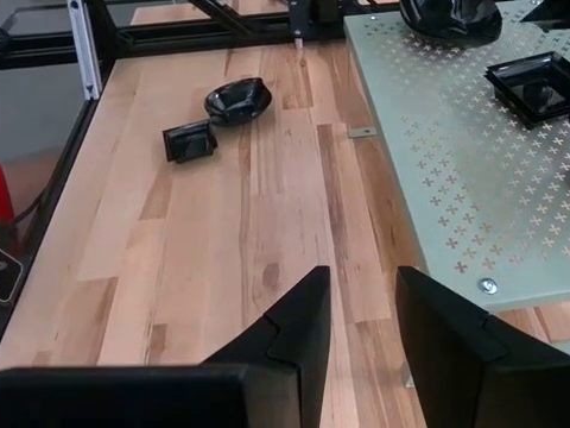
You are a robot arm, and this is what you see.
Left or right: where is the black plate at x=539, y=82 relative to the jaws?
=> right
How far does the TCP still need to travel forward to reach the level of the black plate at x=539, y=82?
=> 8.3 inches
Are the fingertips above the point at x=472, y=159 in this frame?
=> no
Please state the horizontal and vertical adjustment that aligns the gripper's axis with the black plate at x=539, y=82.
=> right by 5.8 inches; up by 1.9 inches
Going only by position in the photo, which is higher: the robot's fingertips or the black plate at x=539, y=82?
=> the black plate at x=539, y=82
